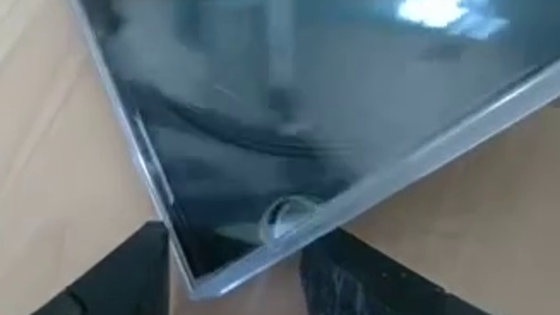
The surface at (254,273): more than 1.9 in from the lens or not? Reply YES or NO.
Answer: YES
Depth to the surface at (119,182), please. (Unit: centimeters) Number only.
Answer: 11.5
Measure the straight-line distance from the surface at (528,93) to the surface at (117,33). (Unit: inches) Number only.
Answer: 3.3
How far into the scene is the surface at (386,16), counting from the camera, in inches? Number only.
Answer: 4.6
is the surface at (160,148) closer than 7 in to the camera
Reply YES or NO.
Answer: YES
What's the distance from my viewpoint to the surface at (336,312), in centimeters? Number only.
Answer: 9.4
